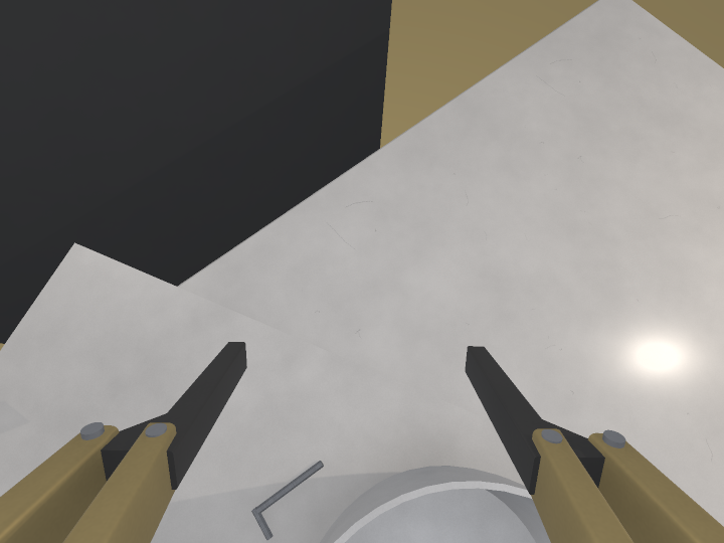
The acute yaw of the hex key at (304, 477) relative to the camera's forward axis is 55 degrees.
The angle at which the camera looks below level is 73 degrees.
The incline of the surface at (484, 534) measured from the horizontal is 0 degrees.
